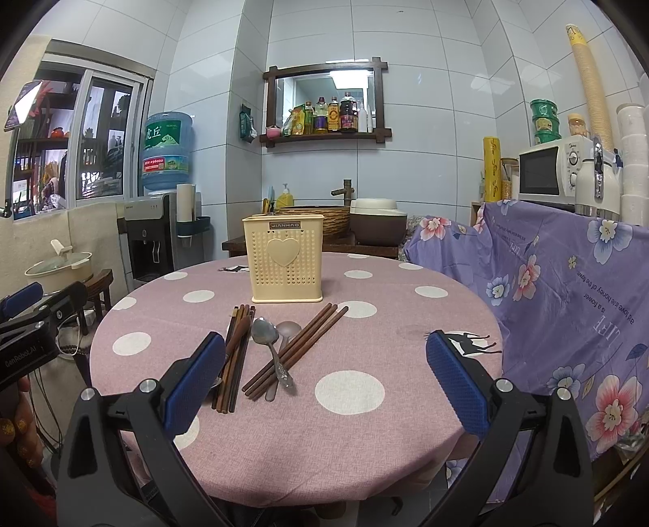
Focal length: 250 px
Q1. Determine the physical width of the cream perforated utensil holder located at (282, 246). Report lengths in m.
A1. Around 0.131 m.

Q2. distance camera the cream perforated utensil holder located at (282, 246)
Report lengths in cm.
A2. Around 42.4 cm.

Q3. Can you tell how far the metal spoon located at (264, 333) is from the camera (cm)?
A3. Around 32.3 cm.

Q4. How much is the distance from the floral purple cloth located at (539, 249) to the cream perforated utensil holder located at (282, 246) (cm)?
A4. Around 77.7 cm.

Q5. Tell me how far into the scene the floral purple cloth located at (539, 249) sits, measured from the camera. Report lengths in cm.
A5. Around 57.9 cm.

